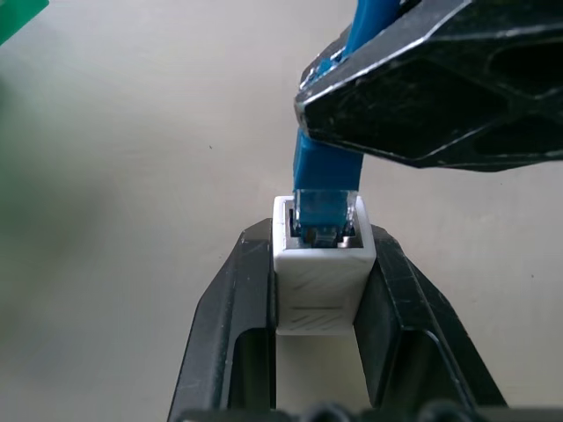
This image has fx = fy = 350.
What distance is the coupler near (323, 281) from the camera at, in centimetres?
7.5
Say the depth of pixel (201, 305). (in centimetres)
6.5
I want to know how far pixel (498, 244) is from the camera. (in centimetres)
11.7
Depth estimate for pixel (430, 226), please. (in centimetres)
11.6
